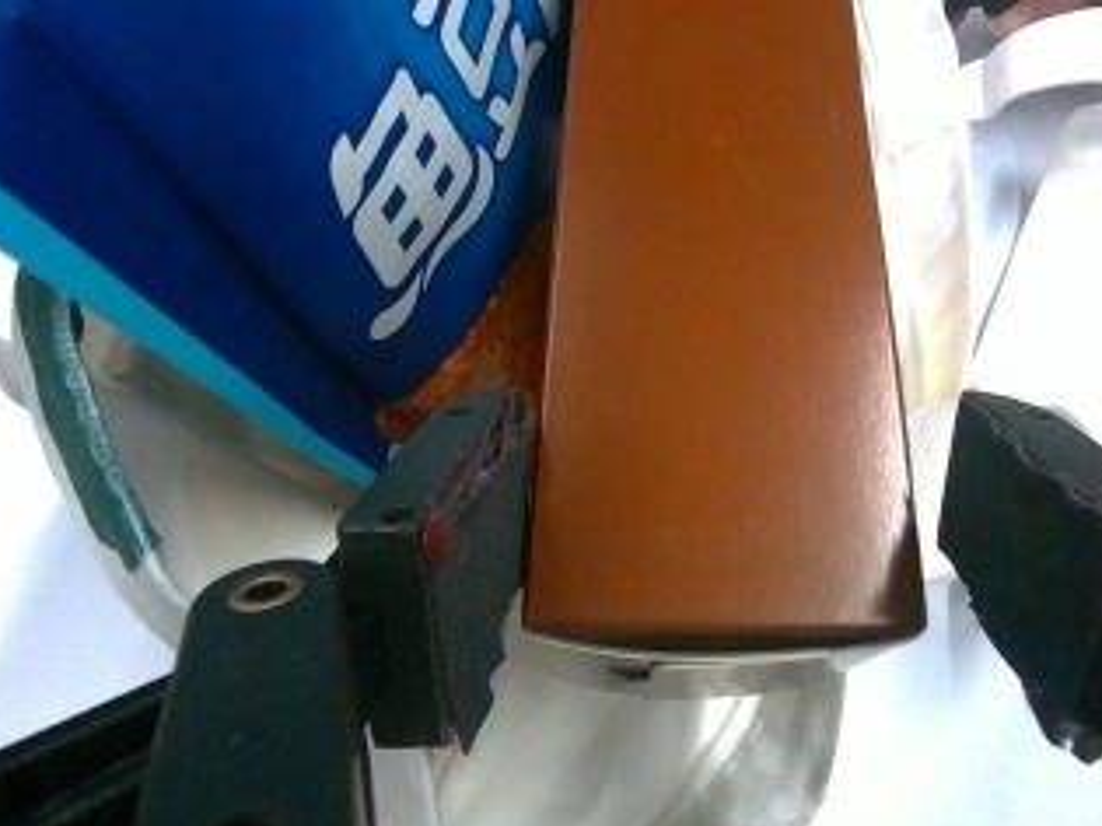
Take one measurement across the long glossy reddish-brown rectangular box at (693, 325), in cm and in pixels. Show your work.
True size ~ 5.1 cm
Edge pixels: (551, 325), (893, 325)
Apparent size = 893 - 551 = 342 px
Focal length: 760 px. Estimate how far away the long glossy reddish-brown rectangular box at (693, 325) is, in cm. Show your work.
Depth = focal length * true size / apparent size = 760 * 5.1 / 342 = 11.3 cm
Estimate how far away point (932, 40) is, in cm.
24.4
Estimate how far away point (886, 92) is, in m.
0.249
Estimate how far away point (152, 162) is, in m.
0.089
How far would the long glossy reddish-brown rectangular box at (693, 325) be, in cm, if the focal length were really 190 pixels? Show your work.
Depth = focal length * true size / apparent size = 190 * 5.1 / 342 = 2.8 cm
